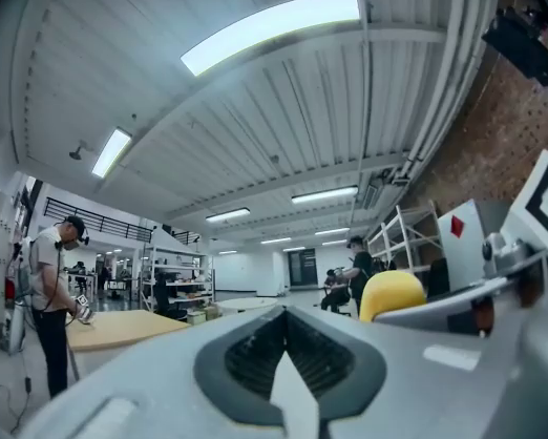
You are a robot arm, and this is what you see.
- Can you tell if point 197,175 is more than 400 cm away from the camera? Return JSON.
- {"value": false}
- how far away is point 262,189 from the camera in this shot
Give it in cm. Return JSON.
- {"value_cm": 269.6}
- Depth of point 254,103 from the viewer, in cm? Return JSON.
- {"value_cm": 135.4}
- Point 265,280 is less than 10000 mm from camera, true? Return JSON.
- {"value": true}
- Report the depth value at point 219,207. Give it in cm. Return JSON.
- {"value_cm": 346.9}
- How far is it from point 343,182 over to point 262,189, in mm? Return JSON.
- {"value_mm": 1524}
